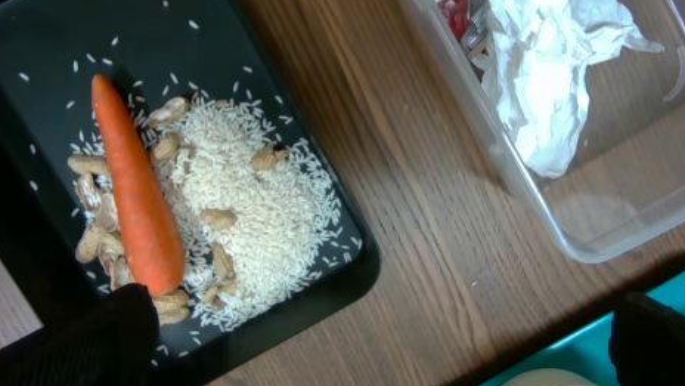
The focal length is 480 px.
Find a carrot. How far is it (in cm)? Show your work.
Location: (145, 221)
Edge pixels: (119, 96), (164, 293)
Apparent size = √((164 − 119)² + (293 − 96)²) = 202 px
Actual size ≈ 12.1 cm
Depth = focal length × actual size / apparent size = 480 × 12.1 / 202 = 28.8 cm
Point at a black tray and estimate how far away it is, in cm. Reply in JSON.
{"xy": [31, 5], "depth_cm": 29.0}
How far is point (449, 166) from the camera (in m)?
0.318
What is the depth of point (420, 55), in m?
0.311
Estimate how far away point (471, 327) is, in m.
0.326
